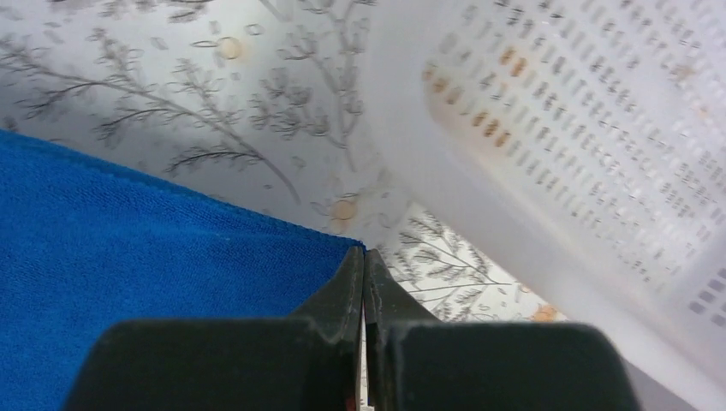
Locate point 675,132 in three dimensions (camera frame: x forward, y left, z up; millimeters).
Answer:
(233, -196, 50)

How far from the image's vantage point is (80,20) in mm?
146

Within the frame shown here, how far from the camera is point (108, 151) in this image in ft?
0.533

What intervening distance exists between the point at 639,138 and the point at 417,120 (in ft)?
0.483

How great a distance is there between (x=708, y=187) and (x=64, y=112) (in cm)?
37.9

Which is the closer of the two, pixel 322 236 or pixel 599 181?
pixel 322 236

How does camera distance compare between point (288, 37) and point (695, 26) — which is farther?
point (695, 26)

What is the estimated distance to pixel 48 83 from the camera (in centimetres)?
15.0

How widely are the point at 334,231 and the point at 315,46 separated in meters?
0.093

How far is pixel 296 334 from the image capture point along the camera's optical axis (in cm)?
3.4

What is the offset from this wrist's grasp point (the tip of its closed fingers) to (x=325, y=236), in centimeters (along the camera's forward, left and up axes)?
(4.5, 2.0, 0.3)

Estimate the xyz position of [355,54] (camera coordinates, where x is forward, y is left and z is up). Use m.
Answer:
(0.175, 0.005, 0.074)

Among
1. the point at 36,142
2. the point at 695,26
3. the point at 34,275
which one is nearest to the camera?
the point at 36,142

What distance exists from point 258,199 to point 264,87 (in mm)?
54

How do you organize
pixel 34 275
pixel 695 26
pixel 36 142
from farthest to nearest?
pixel 695 26, pixel 34 275, pixel 36 142

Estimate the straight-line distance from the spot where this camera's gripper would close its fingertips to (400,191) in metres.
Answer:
0.064

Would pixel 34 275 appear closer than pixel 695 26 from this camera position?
Yes

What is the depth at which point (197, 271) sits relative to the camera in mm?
190

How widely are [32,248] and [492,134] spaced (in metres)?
0.234

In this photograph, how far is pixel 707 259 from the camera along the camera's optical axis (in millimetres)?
271

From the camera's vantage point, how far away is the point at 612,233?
9.76 inches

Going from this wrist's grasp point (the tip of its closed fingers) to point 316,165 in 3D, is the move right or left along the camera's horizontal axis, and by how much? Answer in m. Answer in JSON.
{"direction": "left", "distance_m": 0.024}

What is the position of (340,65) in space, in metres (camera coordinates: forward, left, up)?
(0.175, 0.012, 0.068)

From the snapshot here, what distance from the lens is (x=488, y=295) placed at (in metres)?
0.243

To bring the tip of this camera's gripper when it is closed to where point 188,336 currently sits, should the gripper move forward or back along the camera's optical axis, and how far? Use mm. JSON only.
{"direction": "back", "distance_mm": 116}

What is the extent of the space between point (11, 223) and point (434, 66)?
20.8 cm

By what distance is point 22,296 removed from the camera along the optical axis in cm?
17.7
